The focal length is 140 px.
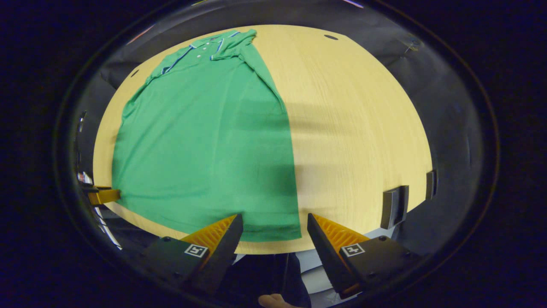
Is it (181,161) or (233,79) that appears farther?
(233,79)

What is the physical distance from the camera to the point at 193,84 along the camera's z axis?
0.580 ft

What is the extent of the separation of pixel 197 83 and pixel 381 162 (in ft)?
1.109

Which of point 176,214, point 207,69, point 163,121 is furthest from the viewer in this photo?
point 207,69

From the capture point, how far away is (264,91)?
176 millimetres

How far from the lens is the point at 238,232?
0.408ft

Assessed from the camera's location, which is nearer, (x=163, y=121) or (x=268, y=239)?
(x=268, y=239)

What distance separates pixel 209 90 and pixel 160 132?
0.110 metres

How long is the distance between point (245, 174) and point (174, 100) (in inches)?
7.56

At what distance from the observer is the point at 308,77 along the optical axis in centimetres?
18.9

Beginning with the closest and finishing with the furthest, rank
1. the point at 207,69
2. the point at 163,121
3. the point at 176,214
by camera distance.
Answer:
the point at 176,214
the point at 163,121
the point at 207,69

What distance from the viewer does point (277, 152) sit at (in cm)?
15.9

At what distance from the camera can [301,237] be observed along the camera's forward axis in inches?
5.58

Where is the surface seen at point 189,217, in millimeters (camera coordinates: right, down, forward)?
(-109, 87, 137)

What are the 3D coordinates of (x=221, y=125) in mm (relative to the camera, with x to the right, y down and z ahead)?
(-68, -47, 162)

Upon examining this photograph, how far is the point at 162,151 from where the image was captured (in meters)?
0.151

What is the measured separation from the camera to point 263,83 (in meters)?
0.180

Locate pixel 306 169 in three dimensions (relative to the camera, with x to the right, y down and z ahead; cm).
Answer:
(3.8, 1.5, 15.7)

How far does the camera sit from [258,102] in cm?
17.2

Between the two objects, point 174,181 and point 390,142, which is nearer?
point 174,181

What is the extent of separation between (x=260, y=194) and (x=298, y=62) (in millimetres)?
266

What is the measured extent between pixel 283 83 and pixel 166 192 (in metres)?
0.251

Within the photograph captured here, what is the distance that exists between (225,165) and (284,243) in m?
0.132
